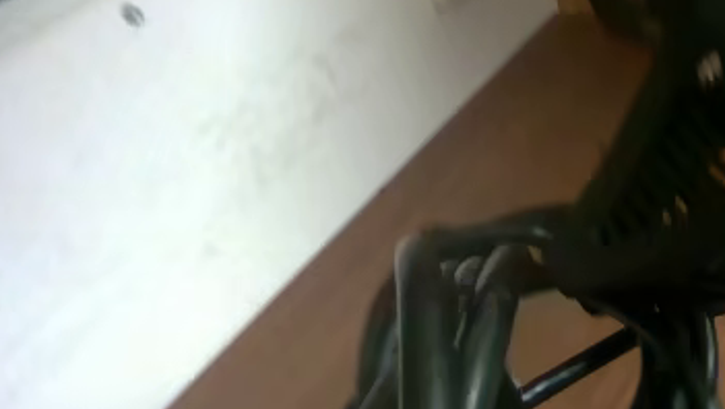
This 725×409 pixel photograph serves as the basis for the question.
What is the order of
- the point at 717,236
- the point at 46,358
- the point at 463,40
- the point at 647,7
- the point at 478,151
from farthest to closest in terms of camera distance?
the point at 463,40, the point at 478,151, the point at 46,358, the point at 647,7, the point at 717,236

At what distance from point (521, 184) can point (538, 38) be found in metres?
0.347

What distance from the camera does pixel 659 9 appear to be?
0.641 feet

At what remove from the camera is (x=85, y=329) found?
66.2 centimetres

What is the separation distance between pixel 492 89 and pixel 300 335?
0.434 metres

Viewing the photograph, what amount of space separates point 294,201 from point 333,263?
8.3cm

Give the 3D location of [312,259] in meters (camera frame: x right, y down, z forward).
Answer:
(-0.055, 0.063, 0.808)

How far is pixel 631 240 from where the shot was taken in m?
0.157

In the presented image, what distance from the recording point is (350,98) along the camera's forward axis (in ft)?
2.627

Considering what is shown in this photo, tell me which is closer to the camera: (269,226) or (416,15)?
(269,226)

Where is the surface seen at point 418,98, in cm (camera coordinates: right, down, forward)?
(7.4, -13.9, 86.7)

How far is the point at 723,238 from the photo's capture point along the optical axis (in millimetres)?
140

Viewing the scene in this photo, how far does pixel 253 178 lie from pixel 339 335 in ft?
0.627

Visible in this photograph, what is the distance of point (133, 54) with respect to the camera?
0.641m

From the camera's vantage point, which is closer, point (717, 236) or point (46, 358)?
point (717, 236)

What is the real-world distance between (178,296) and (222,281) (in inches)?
1.87

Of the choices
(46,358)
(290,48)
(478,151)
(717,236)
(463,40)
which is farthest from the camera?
(463,40)

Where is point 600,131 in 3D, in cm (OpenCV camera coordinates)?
(27.5, -8.4, 74.3)

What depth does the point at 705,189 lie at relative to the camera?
14.8 centimetres

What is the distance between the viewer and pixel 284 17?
72.7 centimetres

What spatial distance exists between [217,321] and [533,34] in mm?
613

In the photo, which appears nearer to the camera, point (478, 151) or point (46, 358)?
point (46, 358)

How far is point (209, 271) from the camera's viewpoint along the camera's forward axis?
73.0 centimetres
